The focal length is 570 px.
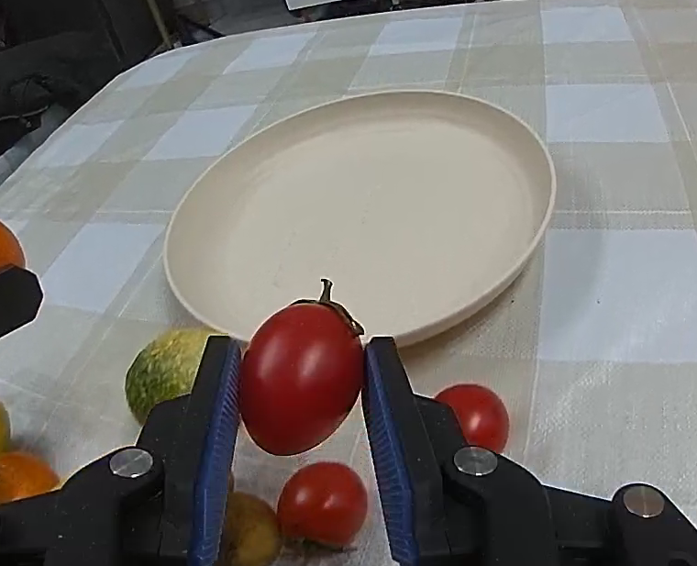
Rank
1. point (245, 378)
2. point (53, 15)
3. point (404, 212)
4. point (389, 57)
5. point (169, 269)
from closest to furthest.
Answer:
point (245, 378) → point (169, 269) → point (404, 212) → point (389, 57) → point (53, 15)

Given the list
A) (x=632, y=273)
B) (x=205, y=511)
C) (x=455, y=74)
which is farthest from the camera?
(x=455, y=74)

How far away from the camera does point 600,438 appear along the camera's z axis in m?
0.18

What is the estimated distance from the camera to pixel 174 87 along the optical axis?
517mm

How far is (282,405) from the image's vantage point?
0.365 ft

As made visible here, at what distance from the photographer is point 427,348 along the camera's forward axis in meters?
0.23

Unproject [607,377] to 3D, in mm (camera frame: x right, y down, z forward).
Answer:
(98, 37, 195)

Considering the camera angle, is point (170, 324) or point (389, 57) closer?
point (170, 324)

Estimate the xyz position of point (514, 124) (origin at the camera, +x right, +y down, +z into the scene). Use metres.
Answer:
(0.089, -0.082, 0.280)

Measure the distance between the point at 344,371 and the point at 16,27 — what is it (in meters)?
2.78

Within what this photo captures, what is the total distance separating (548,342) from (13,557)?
7.78 inches

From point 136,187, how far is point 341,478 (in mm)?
293

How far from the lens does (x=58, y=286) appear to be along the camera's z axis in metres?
0.32

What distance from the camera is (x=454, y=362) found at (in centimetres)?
21.9

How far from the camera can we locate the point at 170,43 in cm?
220.0

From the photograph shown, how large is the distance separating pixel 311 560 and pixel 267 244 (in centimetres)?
17.1

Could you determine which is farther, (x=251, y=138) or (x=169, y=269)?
(x=251, y=138)

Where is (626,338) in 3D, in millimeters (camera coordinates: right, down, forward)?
(111, 24, 204)

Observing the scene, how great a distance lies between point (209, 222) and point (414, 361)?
0.482ft

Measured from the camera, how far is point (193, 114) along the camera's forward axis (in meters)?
0.46

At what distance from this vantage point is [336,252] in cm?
28.0

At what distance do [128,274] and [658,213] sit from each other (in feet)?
0.95

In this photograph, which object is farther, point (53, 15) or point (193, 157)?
point (53, 15)
